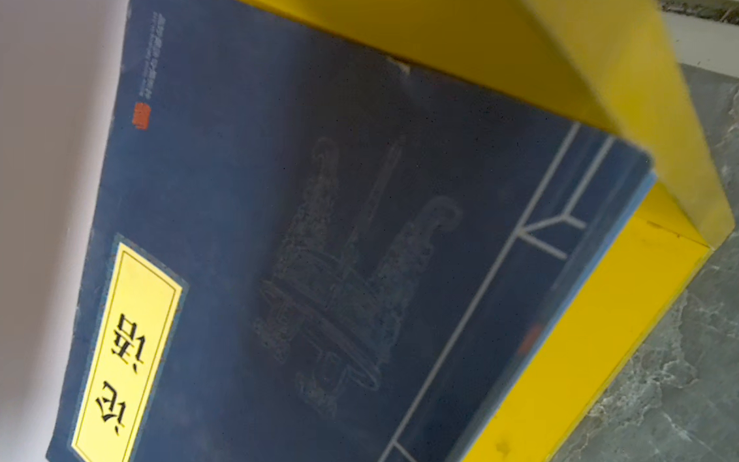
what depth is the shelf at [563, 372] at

Around 22.1 centimetres.

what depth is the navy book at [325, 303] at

Around 10.6 centimetres.

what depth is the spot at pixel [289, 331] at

Around 11.1 centimetres.

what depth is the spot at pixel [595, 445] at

Around 22.1 centimetres.

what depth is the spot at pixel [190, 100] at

Around 12.5 centimetres.

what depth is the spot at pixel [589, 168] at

Around 8.5 centimetres.

